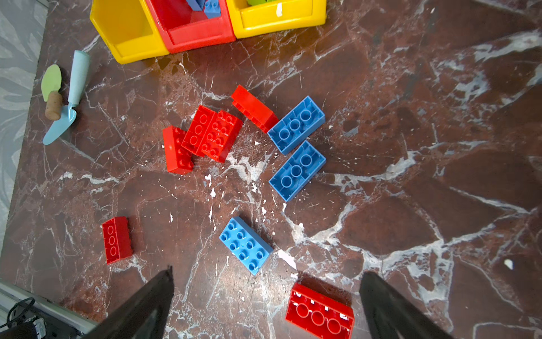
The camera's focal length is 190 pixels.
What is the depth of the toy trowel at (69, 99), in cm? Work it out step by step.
Real size ≈ 18.1 cm
Edges: (55, 139), (86, 53)
Size in pixels = √((86 − 55)² + (139 − 53)²) = 91 px
Distance = focal length × real size ÷ size in pixels = 190 × 18.1 ÷ 91 = 37.8 cm
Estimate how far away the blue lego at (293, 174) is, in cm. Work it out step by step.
Real size ≈ 6.6 cm
Edges: (277, 192), (316, 150)
Size in pixels = √((316 − 277)² + (192 − 150)²) = 57 px
Distance = focal length × real size ÷ size in pixels = 190 × 6.6 ÷ 57 = 22.0 cm
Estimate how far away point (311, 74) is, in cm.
25.3
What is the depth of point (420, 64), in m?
0.212
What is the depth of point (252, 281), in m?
0.246
